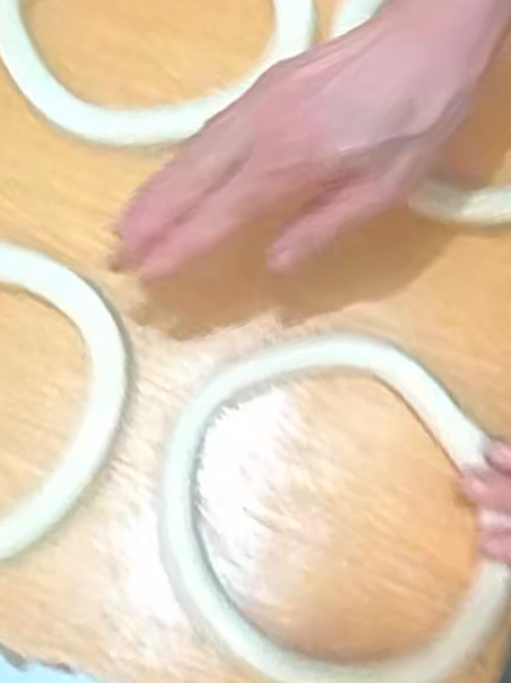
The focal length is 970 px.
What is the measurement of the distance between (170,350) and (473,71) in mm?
192

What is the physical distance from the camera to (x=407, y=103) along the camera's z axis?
1.197 feet

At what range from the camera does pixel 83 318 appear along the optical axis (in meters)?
0.473

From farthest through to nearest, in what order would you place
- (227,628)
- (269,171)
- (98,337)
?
(98,337) → (227,628) → (269,171)

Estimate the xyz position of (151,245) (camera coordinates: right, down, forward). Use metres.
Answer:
(-0.043, -0.040, 0.404)

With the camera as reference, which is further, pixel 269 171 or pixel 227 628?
pixel 227 628

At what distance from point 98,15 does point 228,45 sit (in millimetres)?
73

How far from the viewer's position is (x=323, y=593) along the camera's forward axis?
43.1 centimetres

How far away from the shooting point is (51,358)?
1.539 feet

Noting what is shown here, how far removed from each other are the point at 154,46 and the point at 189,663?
1.023 ft

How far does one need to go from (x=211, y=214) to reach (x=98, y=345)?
0.371 feet

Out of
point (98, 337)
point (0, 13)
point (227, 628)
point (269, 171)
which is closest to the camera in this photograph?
point (269, 171)

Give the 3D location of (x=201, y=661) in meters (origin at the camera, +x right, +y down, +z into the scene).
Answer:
(-0.024, 0.144, 0.430)

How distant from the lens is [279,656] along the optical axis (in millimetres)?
414

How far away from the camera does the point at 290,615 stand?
16.74 inches

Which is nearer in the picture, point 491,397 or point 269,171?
point 269,171

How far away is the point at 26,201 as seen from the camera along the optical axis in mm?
491

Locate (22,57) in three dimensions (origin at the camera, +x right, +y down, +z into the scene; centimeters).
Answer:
(-12.3, -15.0, 51.5)

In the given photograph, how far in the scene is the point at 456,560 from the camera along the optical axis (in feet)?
1.427

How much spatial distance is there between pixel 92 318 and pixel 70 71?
0.453 ft

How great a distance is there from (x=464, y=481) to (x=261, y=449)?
9.4 centimetres

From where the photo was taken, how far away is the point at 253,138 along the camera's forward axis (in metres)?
0.377
